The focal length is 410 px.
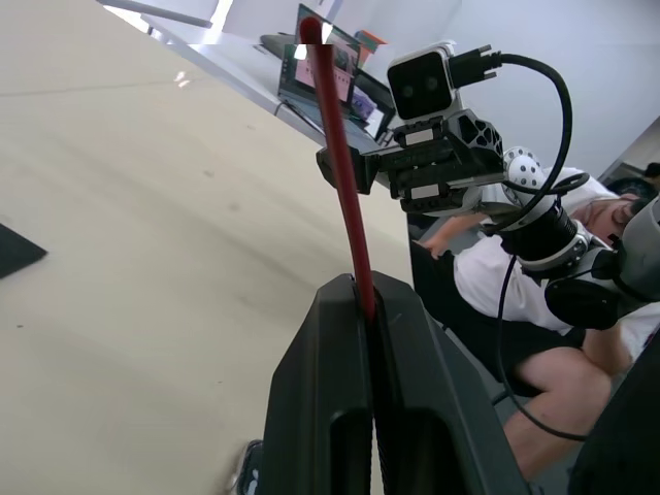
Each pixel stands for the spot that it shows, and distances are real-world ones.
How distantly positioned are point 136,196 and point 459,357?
0.893 ft

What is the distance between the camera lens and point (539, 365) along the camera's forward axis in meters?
0.935

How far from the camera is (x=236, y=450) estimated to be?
0.180 metres

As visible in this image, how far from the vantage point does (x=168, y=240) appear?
10.49 inches

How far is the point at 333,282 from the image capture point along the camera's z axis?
0.279 feet

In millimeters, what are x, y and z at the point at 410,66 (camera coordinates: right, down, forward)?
(56, -121, 271)

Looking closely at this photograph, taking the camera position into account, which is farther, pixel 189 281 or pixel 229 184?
pixel 229 184

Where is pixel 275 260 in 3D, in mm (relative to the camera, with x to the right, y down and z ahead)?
(-41, 11, 316)

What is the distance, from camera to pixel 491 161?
258 millimetres

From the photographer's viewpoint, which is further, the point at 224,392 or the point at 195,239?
the point at 195,239

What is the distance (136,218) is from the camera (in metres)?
0.266

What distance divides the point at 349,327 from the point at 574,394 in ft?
3.449

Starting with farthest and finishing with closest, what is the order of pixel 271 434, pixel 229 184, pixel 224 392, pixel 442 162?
1. pixel 229 184
2. pixel 442 162
3. pixel 224 392
4. pixel 271 434

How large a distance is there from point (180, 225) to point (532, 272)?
31.7cm

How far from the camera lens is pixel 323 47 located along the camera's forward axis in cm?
5.8

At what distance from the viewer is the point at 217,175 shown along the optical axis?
36.9 cm

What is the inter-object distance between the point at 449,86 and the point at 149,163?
233 mm

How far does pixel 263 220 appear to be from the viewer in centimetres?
35.2

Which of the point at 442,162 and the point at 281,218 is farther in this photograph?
the point at 281,218

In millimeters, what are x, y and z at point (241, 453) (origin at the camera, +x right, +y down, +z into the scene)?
(-39, 93, 180)

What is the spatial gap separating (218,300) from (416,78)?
196 millimetres

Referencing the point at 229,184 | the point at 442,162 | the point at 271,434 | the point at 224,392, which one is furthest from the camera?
the point at 229,184

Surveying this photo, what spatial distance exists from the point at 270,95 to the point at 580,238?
76.8 cm
